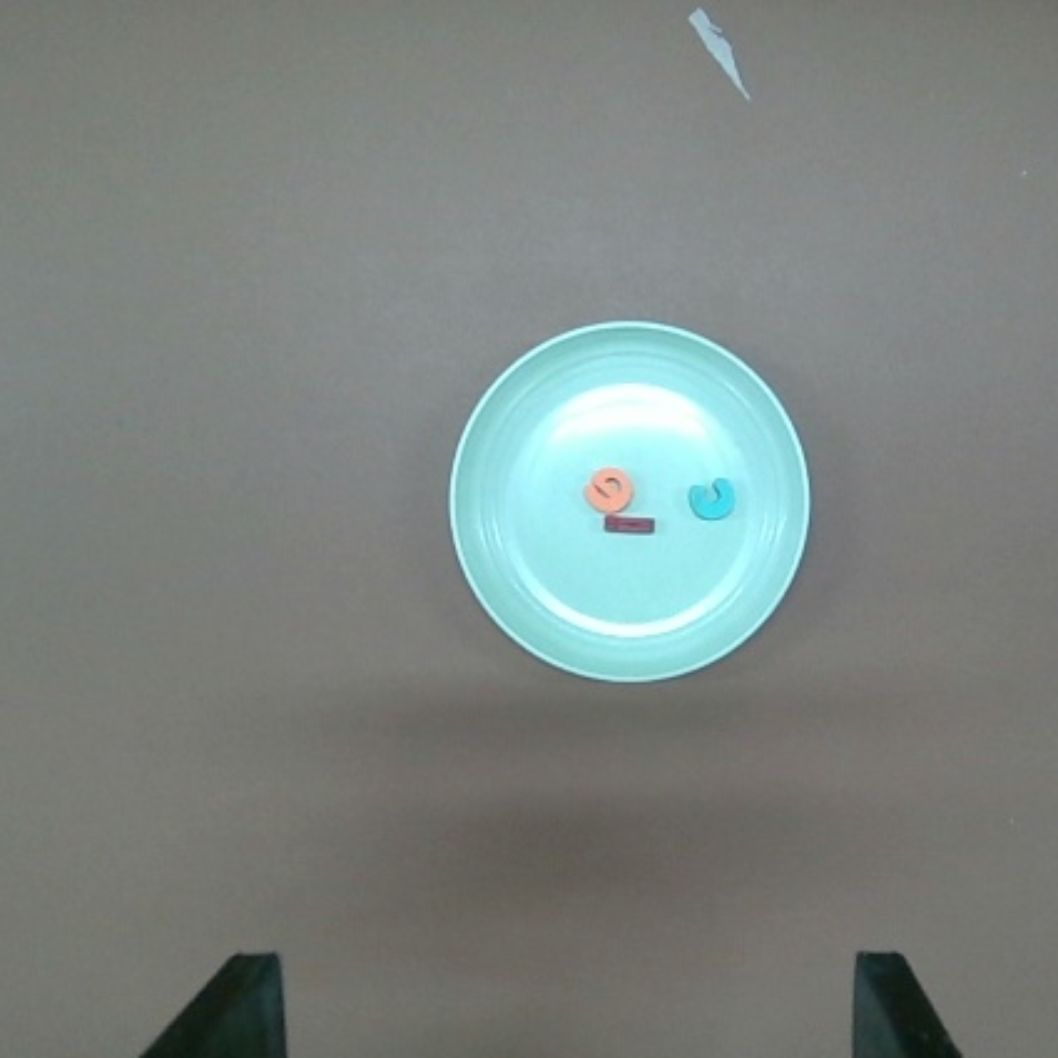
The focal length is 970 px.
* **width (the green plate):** 20 cm
